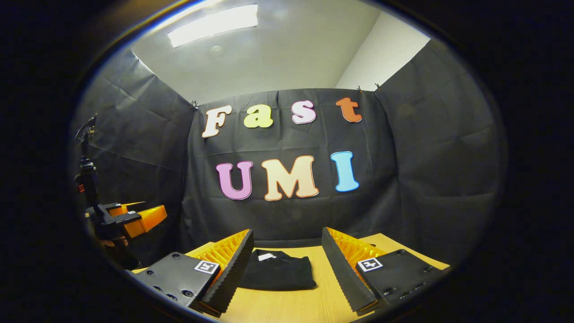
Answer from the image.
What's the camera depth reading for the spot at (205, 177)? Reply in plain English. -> The camera is separated from the spot at (205, 177) by 1069 mm.
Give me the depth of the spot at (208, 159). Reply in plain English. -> The distance between the lens and the spot at (208, 159) is 1088 mm.
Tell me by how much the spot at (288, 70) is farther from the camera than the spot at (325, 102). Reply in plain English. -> Subtracting the depth of the spot at (325, 102) from that of the spot at (288, 70) gives 594 mm.
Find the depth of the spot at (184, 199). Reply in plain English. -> The camera's distance to the spot at (184, 199) comes out to 1029 mm.
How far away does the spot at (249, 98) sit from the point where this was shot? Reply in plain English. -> Measured from the camera, the spot at (249, 98) is 1164 mm away.
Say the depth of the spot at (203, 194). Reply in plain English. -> From the lens, the spot at (203, 194) is about 1055 mm away.
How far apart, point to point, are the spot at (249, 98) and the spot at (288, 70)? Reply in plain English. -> Measured point to point, the spot at (249, 98) and the spot at (288, 70) are 1190 mm apart.
